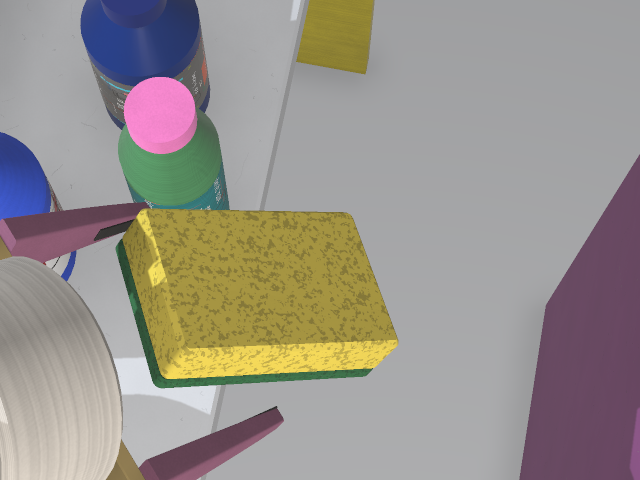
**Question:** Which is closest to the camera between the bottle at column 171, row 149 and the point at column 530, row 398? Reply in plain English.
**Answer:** I'd say the bottle at column 171, row 149.

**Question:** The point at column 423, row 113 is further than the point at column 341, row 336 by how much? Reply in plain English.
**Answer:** Estimated 1.03 metres.

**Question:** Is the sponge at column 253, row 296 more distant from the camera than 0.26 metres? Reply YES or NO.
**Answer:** YES

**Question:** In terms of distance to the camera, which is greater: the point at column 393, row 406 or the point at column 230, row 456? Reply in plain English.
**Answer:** That's the point at column 393, row 406.

